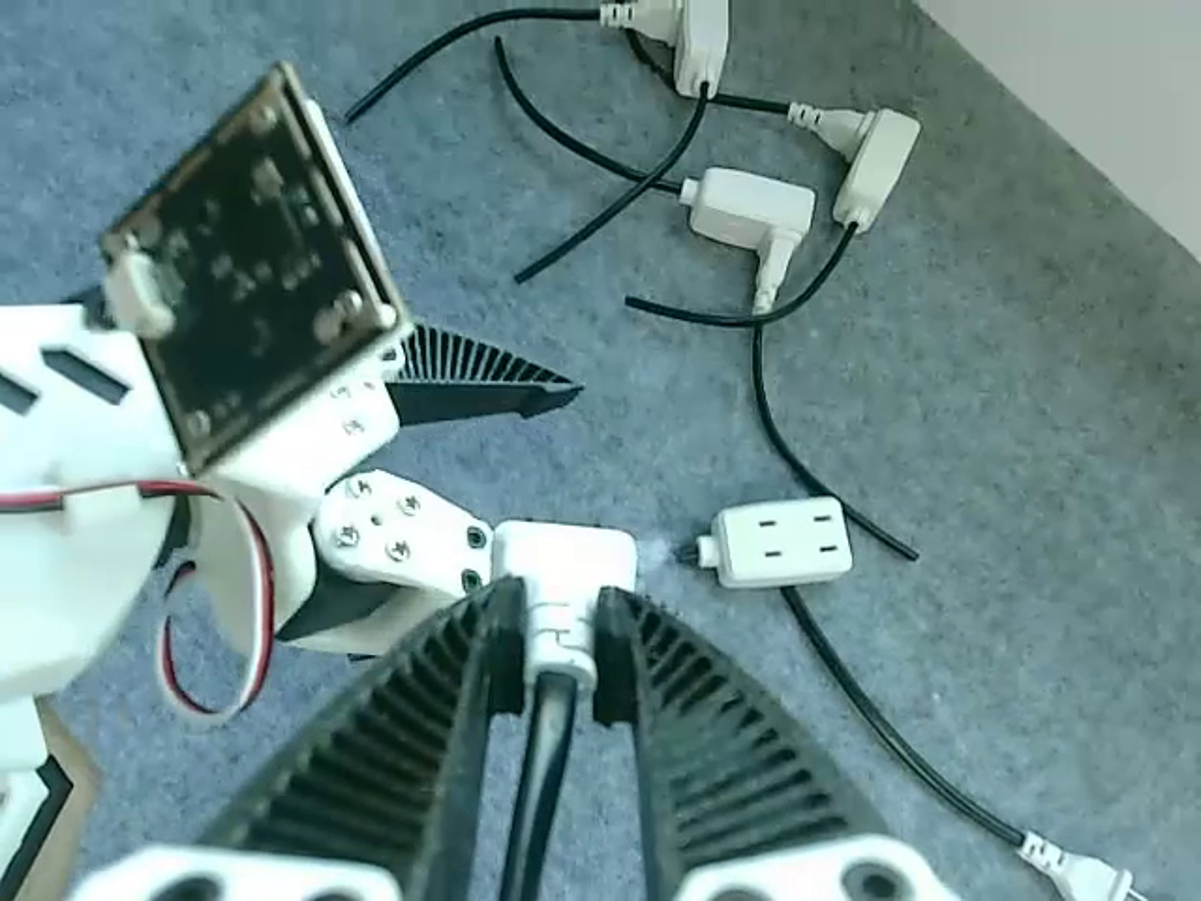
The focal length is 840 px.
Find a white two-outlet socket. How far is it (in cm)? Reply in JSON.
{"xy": [779, 543], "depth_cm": 31.4}
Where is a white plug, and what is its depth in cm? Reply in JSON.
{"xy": [562, 562], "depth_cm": 13.5}
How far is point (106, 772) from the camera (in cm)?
27.3
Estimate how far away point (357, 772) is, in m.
0.087
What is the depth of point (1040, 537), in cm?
35.9
